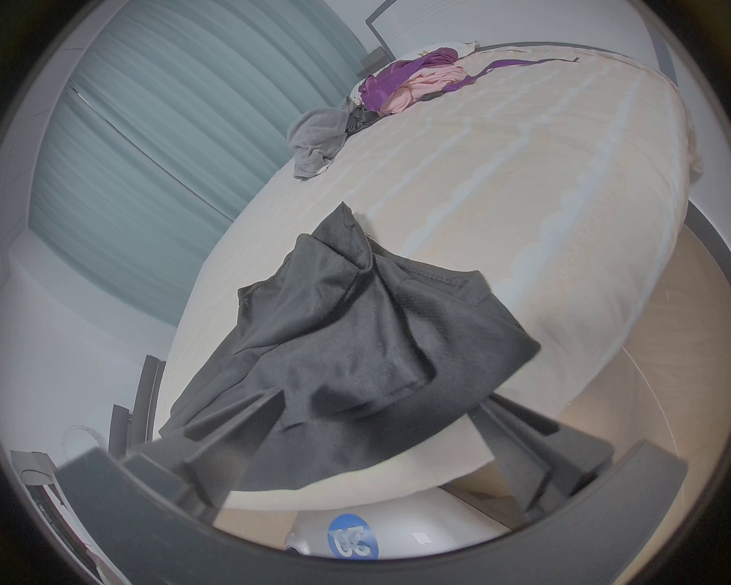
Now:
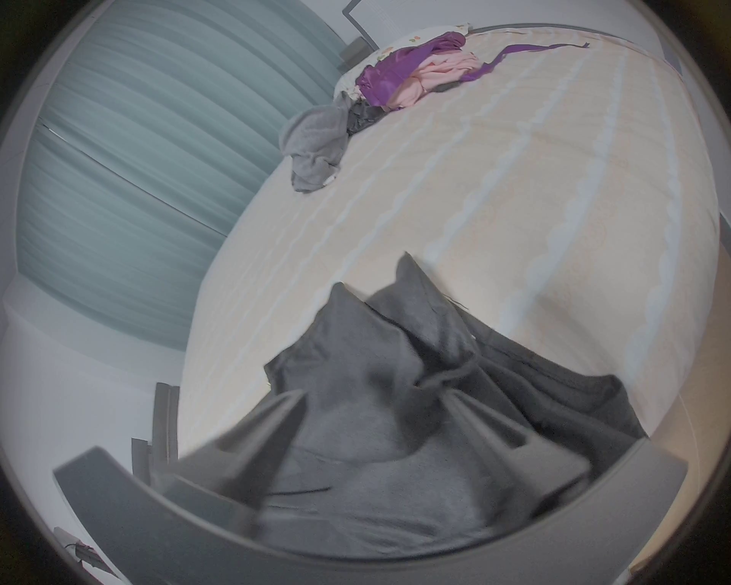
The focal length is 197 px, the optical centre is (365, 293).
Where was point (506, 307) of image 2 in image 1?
[408, 239]
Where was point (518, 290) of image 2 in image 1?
[420, 227]
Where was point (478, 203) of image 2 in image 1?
[412, 176]
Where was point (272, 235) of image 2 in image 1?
[270, 214]
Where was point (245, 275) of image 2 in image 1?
[242, 247]
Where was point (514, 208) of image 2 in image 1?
[436, 177]
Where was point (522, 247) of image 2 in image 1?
[432, 200]
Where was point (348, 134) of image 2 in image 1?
[347, 134]
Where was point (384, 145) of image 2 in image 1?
[368, 142]
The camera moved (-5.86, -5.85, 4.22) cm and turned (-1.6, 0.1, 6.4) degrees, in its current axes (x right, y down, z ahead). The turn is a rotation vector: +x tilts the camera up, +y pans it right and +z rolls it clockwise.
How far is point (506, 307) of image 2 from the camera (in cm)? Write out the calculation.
Same point in image 1: (408, 239)
Lens distortion: too large to triangulate
Depth ≈ 10.6 cm
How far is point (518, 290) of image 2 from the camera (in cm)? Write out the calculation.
Same point in image 1: (420, 227)
Lens distortion: too large to triangulate
Depth ≈ 10.4 cm
